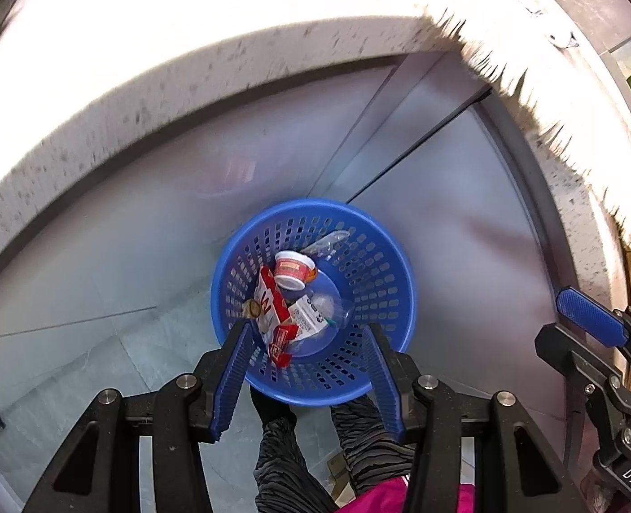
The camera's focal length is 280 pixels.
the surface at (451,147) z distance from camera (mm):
216
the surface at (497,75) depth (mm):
90
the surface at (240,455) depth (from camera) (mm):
757
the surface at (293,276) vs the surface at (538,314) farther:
surface at (293,276)
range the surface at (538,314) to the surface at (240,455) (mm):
975
